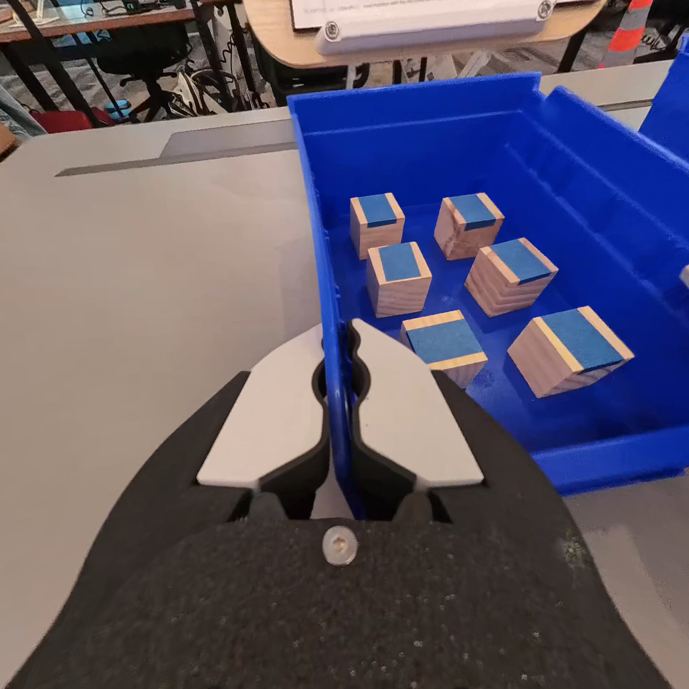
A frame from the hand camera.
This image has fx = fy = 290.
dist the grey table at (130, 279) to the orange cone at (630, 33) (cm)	207.6
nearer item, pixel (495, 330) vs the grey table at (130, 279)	pixel (495, 330)
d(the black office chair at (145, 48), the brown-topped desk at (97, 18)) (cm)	24.8
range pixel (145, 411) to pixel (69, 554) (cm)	8.5
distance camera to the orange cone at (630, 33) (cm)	120.3
